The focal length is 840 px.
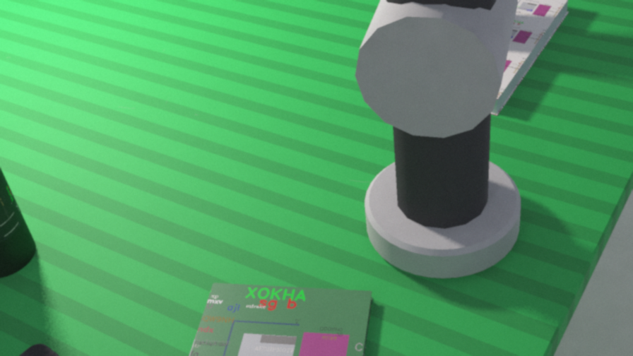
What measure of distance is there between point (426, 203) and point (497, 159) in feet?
0.520

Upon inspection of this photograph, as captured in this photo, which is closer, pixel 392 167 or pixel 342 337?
pixel 342 337

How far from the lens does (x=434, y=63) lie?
59.1cm

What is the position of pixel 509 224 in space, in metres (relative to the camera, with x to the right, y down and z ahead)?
(0.164, 0.039, 0.717)

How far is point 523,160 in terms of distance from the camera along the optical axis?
2.712 ft

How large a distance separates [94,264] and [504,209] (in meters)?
0.375

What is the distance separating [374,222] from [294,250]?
0.082 metres

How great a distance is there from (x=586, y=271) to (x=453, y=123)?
0.198 meters

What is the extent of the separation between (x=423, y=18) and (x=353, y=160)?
0.301m

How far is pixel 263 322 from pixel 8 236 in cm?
25.2

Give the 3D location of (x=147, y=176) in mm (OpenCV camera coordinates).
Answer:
(-174, -1, 870)

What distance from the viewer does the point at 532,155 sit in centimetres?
83.1

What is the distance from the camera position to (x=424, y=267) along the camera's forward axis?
715 mm

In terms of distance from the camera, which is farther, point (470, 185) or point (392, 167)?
point (392, 167)

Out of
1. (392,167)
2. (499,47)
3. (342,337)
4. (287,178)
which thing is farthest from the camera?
(287,178)

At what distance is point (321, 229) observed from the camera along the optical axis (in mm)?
784

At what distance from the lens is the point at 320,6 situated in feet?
3.596

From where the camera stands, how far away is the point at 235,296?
721 mm

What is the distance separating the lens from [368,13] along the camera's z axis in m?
1.070

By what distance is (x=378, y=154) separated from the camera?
85.7cm

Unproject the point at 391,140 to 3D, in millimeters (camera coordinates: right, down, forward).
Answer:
(77, -38, 872)

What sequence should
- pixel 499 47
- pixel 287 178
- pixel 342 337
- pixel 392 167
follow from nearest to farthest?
pixel 499 47, pixel 342 337, pixel 392 167, pixel 287 178
